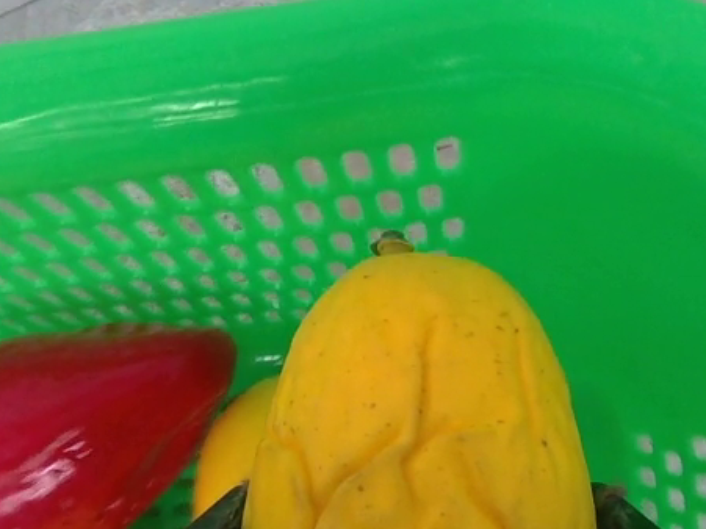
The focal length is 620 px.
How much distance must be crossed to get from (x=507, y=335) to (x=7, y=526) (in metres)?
0.099

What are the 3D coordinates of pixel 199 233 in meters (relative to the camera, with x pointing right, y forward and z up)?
(-0.030, 0.123, 0.006)

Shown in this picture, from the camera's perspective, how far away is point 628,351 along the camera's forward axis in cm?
11.7

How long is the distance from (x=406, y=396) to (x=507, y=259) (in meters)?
0.051

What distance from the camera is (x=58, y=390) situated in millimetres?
120

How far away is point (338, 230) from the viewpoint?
0.116 m

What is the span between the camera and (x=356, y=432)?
0.077m

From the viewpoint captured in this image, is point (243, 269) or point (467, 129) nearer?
point (467, 129)

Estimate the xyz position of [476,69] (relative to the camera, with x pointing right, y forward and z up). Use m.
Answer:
(0.018, 0.087, 0.028)

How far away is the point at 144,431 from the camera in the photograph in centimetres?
12.1

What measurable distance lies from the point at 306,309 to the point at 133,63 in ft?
0.214

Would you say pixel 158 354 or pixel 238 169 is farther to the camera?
pixel 158 354

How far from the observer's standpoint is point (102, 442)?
11.8cm

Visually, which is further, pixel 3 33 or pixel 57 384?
pixel 3 33

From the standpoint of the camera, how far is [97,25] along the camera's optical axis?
21.5 centimetres

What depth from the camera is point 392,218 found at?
0.371 feet

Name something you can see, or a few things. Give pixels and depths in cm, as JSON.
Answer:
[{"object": "wrinkled yellow fruit", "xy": [420, 451], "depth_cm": 7.4}, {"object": "red strawberry", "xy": [44, 443], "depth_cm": 11.6}]

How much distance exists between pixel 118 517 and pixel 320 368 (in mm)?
69
